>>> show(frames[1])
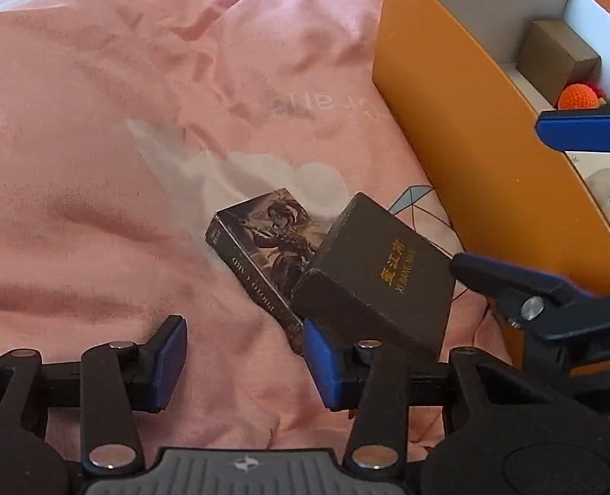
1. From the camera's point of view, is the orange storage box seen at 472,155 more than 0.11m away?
yes
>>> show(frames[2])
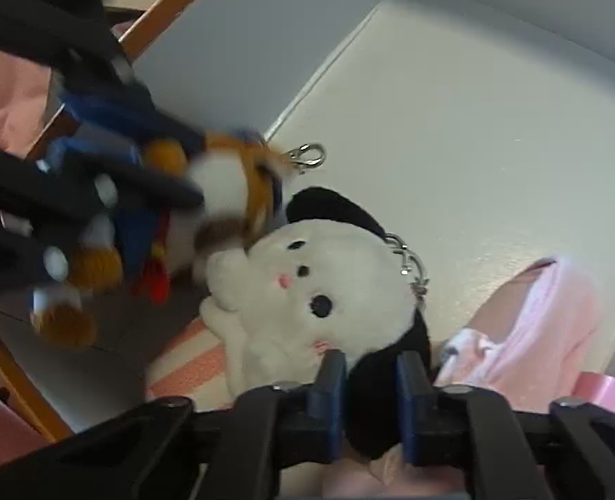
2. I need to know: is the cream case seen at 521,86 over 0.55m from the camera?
no
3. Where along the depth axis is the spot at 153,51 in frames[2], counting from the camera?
0.200m
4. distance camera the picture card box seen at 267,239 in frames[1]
0.236m
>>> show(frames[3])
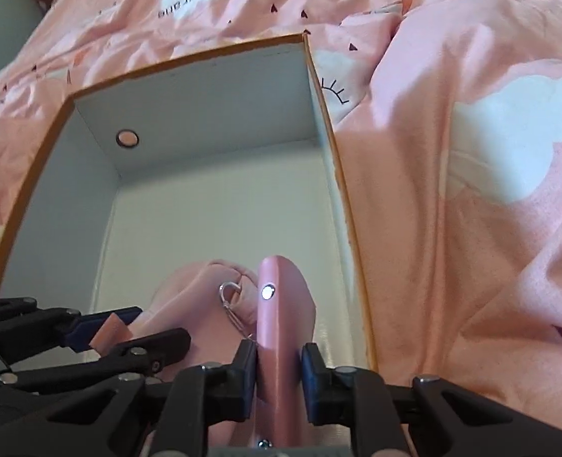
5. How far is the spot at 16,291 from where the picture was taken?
0.204m
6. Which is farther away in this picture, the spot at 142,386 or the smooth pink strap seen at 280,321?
the smooth pink strap seen at 280,321
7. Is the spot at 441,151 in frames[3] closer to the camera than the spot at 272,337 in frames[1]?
no
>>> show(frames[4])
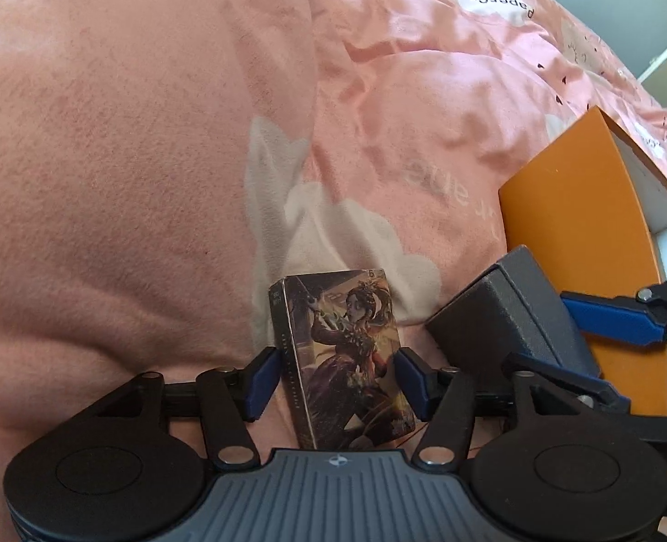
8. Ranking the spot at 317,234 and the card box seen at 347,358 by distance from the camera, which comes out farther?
the spot at 317,234
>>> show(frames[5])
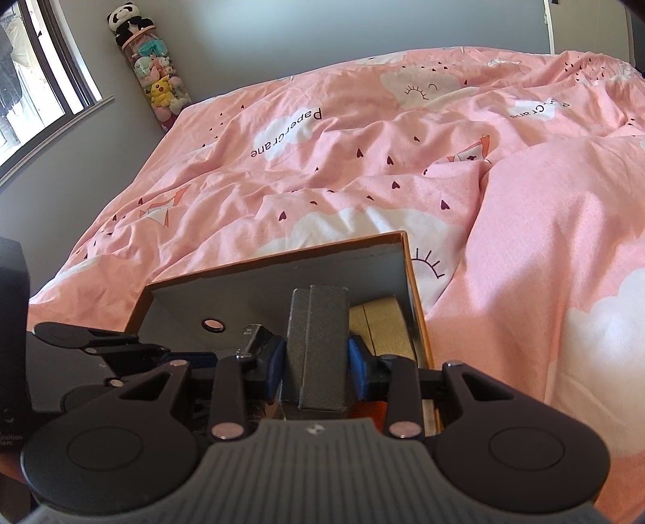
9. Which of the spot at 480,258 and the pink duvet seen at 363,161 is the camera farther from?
the pink duvet seen at 363,161
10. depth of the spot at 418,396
0.070m
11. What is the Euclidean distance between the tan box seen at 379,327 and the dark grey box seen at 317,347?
0.079m
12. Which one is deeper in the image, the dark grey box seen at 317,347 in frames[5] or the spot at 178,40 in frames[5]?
the spot at 178,40 in frames[5]
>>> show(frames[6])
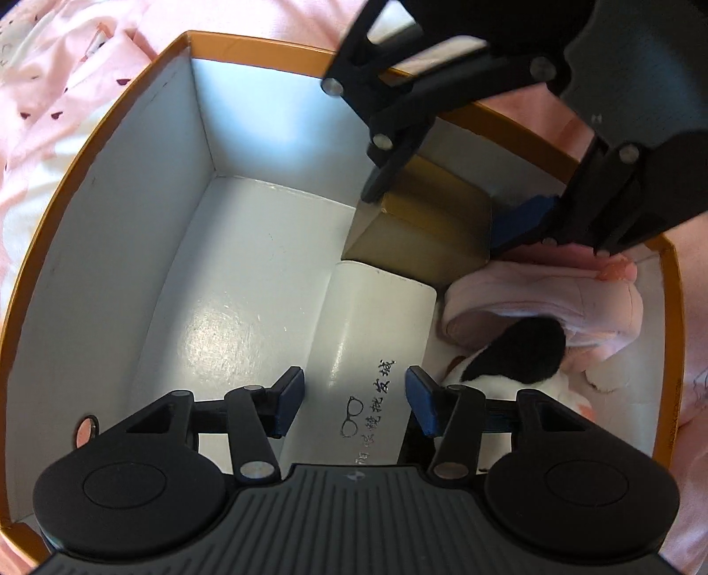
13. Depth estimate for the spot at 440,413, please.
0.104m
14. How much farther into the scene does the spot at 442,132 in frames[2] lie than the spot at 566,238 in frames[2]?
0.036m
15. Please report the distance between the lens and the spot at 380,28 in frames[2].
0.289m
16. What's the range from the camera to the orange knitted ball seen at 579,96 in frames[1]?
0.310m
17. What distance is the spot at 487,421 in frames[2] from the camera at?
0.080m
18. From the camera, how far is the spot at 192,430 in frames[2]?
0.086m
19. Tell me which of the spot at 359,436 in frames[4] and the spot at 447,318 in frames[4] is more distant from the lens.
the spot at 447,318 in frames[4]
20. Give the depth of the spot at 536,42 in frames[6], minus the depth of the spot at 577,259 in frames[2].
-0.152m
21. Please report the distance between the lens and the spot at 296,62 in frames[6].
0.129m
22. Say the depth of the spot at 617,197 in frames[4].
0.131m
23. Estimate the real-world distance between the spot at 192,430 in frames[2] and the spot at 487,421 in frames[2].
0.050m
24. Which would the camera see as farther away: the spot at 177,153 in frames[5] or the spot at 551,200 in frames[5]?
the spot at 177,153 in frames[5]
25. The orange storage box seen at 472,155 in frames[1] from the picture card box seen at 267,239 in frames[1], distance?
0.124m
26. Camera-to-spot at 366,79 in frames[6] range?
0.112m
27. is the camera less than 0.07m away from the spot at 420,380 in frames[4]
no
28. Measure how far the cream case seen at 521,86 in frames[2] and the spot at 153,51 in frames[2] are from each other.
0.185m
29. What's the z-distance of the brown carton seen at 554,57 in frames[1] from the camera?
0.320m
